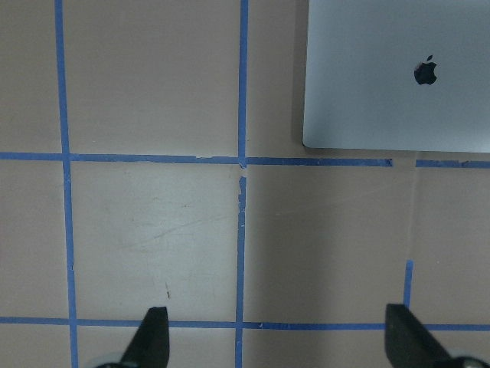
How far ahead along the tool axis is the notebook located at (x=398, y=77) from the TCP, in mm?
326 mm.
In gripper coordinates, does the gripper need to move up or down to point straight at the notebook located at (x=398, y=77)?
Up.
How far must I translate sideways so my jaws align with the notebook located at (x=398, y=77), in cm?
18.3 cm right.
